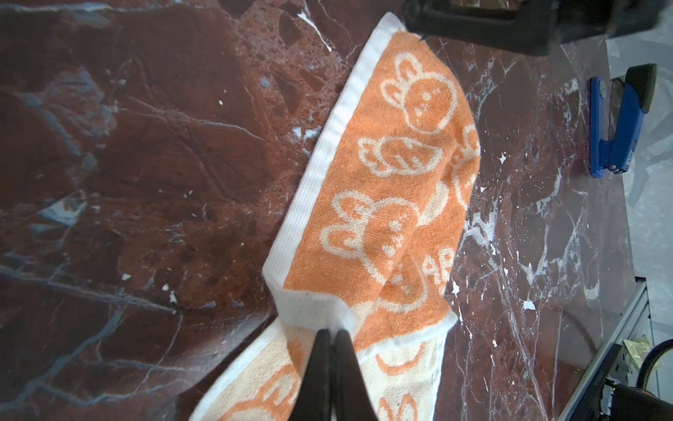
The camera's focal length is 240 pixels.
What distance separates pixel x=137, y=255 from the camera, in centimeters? Pixel x=137, y=255 sits about 10.5 cm away.
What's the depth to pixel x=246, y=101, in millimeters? Its depth is about 129 mm.
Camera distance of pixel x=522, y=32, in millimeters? The depth is 112 mm.
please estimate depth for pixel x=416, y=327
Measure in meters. About 0.147 m.
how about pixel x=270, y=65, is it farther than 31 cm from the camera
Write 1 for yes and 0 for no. 0
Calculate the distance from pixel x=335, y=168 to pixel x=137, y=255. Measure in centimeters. Roughly 10.8 cm.
